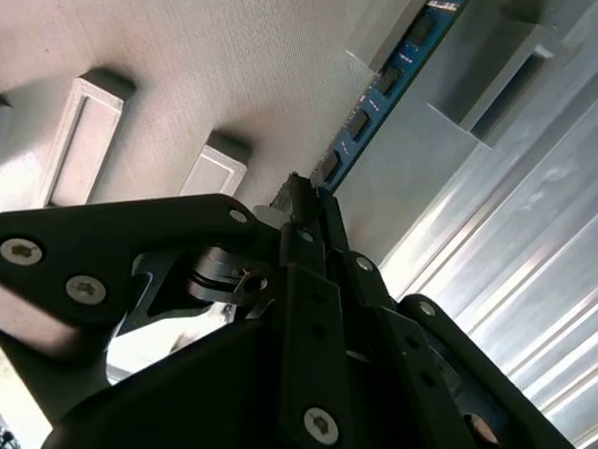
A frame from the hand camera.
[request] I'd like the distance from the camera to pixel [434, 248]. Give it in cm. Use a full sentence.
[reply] In camera coordinates, pixel [434, 248] has a depth of 20.3 centimetres.
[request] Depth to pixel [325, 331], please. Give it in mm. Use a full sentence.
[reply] Relative to the camera, pixel [325, 331] sits at a depth of 87 millimetres.
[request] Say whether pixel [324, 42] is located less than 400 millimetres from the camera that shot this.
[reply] yep
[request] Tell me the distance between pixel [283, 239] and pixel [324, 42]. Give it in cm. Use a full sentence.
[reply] The vector from pixel [283, 239] to pixel [324, 42] has a length of 7.6 centimetres.
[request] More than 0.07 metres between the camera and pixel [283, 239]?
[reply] yep
